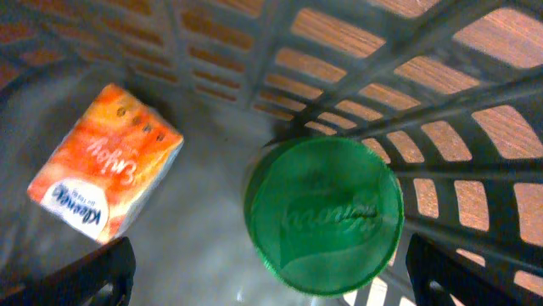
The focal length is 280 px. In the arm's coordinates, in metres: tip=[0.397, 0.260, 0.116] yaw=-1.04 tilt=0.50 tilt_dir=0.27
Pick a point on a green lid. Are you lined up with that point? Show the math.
Green lid: at (322, 216)
Where the gripper would land: (262, 235)
Offset right in the image ≈ 0.025 m
Offset up in the image ≈ 0.009 m
Image right, in the arm's axes = (cos(yaw), sin(yaw)) = (cos(-1.04), sin(-1.04)) = (0.506, -0.862)
Image up, in the arm's axes = (-sin(yaw), cos(yaw)) = (0.862, 0.506)
Move = offset right * image right + offset up * image up = 0.025 * (0.506, -0.862) + 0.009 * (0.862, 0.506) = (0.020, -0.017) m
New position = tip + move = (0.397, 0.260) + (0.020, -0.017) = (0.417, 0.243) m
Distance to move = sqrt(0.020^2 + (-0.017)^2) = 0.026 m
Lined up (within 0.02 m)? 0.026 >= 0.02, so no
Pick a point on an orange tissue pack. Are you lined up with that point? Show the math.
Orange tissue pack: at (107, 170)
Where the gripper would land: (262, 235)
Offset right in the image ≈ -0.082 m
Offset up in the image ≈ 0.025 m
Image right, in the arm's axes = (cos(yaw), sin(yaw)) = (cos(-1.04), sin(-1.04)) = (0.506, -0.862)
Image up, in the arm's axes = (-sin(yaw), cos(yaw)) = (0.862, 0.506)
Move = offset right * image right + offset up * image up = -0.082 * (0.506, -0.862) + 0.025 * (0.862, 0.506) = (-0.020, 0.083) m
New position = tip + move = (0.397, 0.260) + (-0.020, 0.083) = (0.377, 0.343) m
Distance to move = sqrt((-0.020)^2 + 0.083^2) = 0.085 m
Lined up (within 0.02 m)? 0.085 >= 0.02, so no
